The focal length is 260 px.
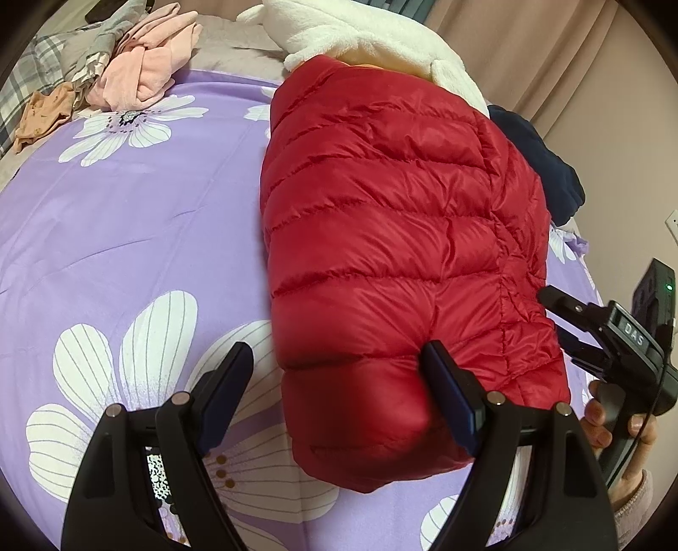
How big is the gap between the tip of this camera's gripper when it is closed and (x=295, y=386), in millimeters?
33

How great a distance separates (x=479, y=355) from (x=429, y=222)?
7.3 centimetres

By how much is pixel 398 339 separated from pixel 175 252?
7.13 inches

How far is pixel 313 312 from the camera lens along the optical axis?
105mm

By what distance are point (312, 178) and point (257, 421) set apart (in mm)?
142

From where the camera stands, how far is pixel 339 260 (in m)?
0.107

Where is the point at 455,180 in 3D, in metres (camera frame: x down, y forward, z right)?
(-0.051, 0.121, 0.061)

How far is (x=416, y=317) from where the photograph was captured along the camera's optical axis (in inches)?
4.15

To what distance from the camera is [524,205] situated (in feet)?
0.450

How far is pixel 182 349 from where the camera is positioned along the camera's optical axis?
0.475 ft

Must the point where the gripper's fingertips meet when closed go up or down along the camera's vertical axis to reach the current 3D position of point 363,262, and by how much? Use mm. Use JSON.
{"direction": "up", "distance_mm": 41}

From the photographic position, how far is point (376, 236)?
0.355 feet

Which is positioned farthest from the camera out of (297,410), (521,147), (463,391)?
(521,147)

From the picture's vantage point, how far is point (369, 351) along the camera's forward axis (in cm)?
9.6

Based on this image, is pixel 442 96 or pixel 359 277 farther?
pixel 442 96

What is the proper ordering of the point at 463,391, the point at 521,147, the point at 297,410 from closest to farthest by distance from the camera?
1. the point at 463,391
2. the point at 297,410
3. the point at 521,147

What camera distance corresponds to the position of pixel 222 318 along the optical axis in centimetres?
16.7

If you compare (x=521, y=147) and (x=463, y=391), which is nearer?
(x=463, y=391)

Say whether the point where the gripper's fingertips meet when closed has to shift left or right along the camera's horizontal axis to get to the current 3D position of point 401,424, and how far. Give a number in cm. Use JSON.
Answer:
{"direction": "right", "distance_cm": 2.3}

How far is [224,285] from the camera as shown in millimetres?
181

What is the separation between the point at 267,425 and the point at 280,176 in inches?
5.84

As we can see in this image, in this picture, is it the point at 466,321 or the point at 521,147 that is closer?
the point at 466,321

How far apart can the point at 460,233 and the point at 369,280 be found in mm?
56

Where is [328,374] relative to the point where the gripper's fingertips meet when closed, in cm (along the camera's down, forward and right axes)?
(0.3, -3.2, -0.4)

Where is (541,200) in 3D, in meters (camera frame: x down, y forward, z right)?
(-0.059, 0.148, 0.153)

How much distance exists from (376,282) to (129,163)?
314 mm

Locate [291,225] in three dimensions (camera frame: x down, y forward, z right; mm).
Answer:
(-26, 124, -23)
